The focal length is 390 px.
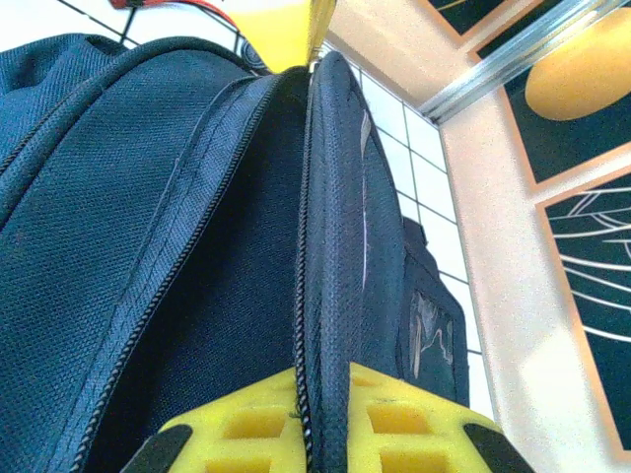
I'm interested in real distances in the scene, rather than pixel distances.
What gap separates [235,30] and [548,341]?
1.773 feet

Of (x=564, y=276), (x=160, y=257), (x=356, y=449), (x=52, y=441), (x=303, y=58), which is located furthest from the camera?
(x=564, y=276)

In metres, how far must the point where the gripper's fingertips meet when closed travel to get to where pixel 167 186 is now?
0.073

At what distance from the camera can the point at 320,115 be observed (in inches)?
3.99

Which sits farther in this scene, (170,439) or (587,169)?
(587,169)

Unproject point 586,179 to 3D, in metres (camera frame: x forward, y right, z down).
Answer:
(0.525, 0.369, -0.083)

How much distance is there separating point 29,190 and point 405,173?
0.518m

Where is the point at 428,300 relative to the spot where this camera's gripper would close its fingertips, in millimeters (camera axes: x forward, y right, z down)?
(247, 97, 18)

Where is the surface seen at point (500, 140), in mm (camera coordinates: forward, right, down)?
(649, 310, -168)

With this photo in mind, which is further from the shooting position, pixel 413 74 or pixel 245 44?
pixel 413 74

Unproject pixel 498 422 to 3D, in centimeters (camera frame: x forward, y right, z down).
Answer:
(49.7, 23.6, 23.4)

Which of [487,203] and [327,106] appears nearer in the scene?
[327,106]

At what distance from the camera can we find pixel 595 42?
57.6 cm

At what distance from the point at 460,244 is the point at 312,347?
57.6 cm

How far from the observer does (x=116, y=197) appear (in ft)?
0.365

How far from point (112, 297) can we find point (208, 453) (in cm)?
6.0

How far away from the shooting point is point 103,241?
0.346ft

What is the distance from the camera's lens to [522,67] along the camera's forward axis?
655mm

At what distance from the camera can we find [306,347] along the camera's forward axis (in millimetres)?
72

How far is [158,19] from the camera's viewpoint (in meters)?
0.368

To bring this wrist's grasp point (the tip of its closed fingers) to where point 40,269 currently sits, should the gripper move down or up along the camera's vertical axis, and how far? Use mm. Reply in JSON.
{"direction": "up", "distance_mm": 27}

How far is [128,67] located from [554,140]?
620 millimetres

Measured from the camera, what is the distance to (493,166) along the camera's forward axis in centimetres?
64.2

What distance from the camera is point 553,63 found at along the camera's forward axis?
24.33 inches

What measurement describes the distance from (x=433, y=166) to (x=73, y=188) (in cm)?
59.8

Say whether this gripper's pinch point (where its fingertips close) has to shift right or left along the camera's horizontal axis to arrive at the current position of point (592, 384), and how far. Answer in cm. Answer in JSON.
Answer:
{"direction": "right", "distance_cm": 32.0}

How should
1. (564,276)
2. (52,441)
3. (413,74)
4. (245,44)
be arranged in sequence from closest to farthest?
(52,441), (245,44), (564,276), (413,74)
